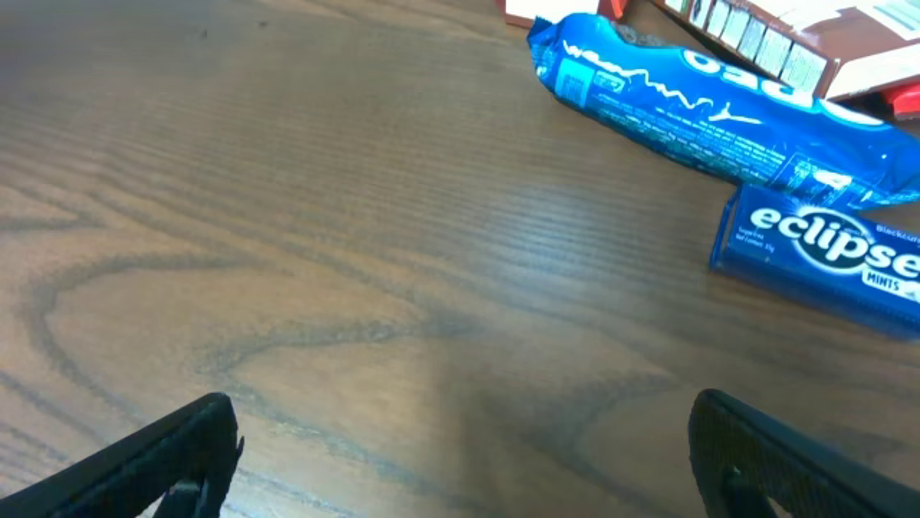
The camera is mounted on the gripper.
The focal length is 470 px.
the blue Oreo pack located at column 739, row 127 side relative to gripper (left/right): right
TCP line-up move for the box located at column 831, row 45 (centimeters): right by 16.1, then up by 7.1
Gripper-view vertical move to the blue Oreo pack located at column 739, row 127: up
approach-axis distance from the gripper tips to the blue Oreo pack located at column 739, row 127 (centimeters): 13.2
